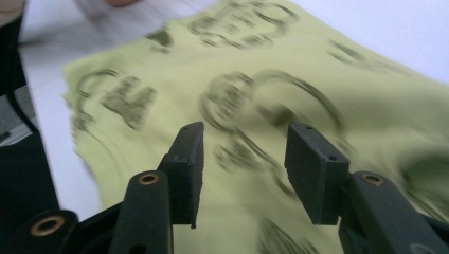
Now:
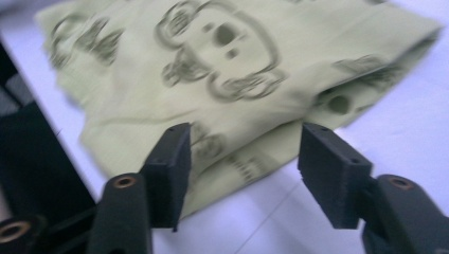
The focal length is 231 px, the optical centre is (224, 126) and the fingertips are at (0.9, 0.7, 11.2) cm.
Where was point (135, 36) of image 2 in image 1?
[173, 102]
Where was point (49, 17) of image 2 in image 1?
[74, 71]
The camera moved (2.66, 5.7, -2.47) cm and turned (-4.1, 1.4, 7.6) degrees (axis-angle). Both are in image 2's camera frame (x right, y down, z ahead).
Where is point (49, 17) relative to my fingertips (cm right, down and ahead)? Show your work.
In image 1: (74, 71)
Lens distortion: small
Corrected for the turn = (74, 71) rotated by (4.1, -1.4, -7.6) degrees = (56, 74)
Shift in y = 74 − 17 = 57 px
Pixels from centre = 74 − 126 = -52 px
Depth = (focal length × move down − pixels from centre × move ahead) / shift = (231 × 5.7 − (-52) × (-2.47)) / 57 = (1316.7 − 128.44) / 57 = 1188.26 / 57 = 20.8 cm
Right of the camera ≈ -15.9 cm
Down from the camera ≈ -10.0 cm
From the fingertips = (right, down, depth) − fingertips = (-15.9, -10.0, 20.8) − (0.9, 0.7, 11.2) = (-16.8, -10.7, 9.6) cm
Between the fingers? no
